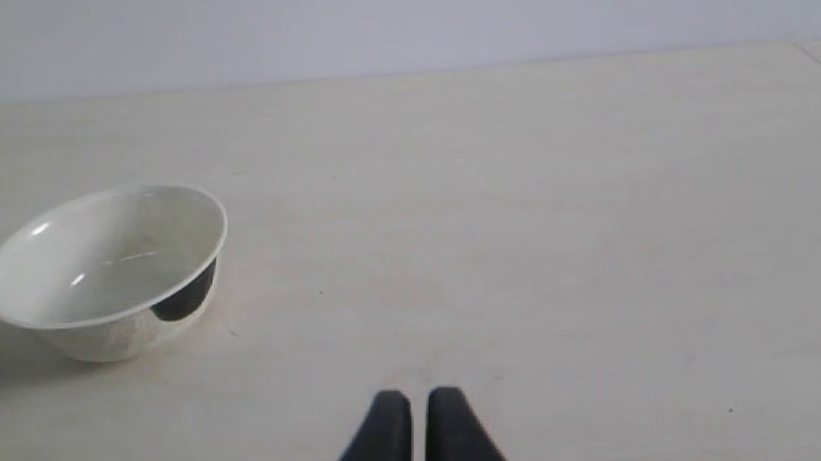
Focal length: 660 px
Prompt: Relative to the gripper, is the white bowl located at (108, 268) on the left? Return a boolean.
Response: true

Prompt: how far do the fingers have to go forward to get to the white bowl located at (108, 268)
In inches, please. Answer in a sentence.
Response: Looking down the gripper's axis, the fingertips are behind the white bowl located at (108, 268) by 11.3 inches.

